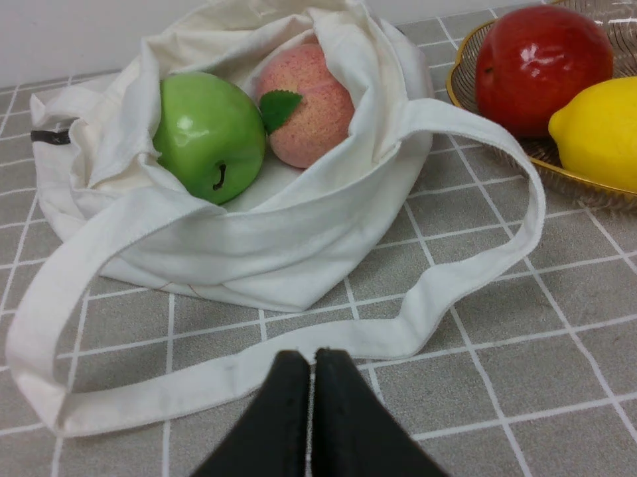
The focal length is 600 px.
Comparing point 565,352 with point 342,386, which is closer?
point 342,386

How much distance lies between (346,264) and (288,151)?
0.096 metres

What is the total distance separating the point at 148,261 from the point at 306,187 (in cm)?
9.0

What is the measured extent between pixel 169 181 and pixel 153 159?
0.83 inches

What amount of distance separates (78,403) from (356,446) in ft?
0.713

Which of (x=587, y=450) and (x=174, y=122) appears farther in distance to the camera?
(x=174, y=122)

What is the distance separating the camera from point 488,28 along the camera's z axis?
1.455 ft

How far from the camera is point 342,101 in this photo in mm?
352

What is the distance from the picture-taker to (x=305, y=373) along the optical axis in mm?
104

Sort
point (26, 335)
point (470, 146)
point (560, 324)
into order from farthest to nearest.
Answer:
point (470, 146) > point (560, 324) > point (26, 335)

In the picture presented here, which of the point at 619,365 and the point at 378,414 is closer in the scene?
the point at 378,414

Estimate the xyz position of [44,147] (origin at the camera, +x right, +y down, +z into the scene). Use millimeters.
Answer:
(-197, -66, 427)

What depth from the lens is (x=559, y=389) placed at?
26.4 centimetres

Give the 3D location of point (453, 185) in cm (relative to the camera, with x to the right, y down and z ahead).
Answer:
(8.5, -3.4, 38.2)

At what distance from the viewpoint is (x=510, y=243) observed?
0.949 feet

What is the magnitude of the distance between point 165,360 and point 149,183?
9.1 cm

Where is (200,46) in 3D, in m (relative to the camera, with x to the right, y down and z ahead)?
(-0.077, -0.125, 0.388)

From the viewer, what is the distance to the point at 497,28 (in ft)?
1.249

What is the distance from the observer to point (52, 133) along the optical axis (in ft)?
1.421

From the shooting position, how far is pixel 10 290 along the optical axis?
0.338m

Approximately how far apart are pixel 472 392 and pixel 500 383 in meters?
0.014

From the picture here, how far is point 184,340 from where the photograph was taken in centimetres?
30.0

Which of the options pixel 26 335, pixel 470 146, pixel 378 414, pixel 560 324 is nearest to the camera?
pixel 378 414
